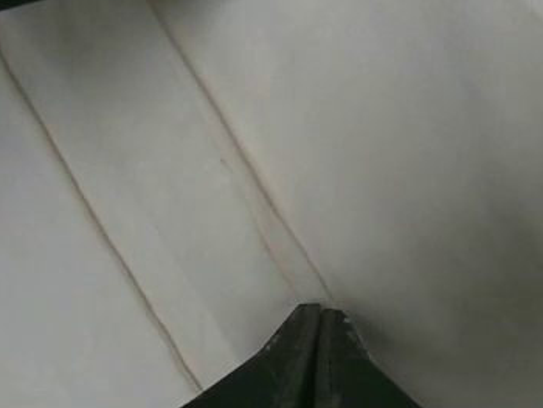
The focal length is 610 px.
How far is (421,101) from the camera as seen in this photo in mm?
134

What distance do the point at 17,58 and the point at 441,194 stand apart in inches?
5.73

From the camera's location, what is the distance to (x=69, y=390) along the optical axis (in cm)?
21.5

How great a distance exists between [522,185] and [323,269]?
0.173 ft

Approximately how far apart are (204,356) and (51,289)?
2.61 inches

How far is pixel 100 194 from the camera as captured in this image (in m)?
0.193

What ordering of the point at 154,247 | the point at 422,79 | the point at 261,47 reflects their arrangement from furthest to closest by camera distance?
1. the point at 154,247
2. the point at 261,47
3. the point at 422,79

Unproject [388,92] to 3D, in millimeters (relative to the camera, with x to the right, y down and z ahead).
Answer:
(27, -25, 138)

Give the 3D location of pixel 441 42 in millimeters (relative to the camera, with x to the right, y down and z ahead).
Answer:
(37, -35, 130)

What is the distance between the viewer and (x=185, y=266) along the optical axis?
6.98 inches

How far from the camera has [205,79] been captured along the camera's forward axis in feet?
0.544

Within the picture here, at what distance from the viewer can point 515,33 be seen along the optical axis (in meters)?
0.122

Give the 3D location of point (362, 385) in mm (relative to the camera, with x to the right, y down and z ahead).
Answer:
(14, 28, 92)

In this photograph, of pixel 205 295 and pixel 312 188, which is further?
pixel 205 295

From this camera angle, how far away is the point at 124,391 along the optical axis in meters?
0.199

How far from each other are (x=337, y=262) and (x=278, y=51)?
0.176 ft

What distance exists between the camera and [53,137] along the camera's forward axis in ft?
0.663

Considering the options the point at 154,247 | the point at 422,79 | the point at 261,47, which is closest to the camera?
the point at 422,79

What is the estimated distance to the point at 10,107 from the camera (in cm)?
21.2

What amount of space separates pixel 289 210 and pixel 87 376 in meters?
0.102

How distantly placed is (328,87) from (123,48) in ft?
0.219

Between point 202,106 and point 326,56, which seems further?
point 202,106

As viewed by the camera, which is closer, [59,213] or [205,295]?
[205,295]
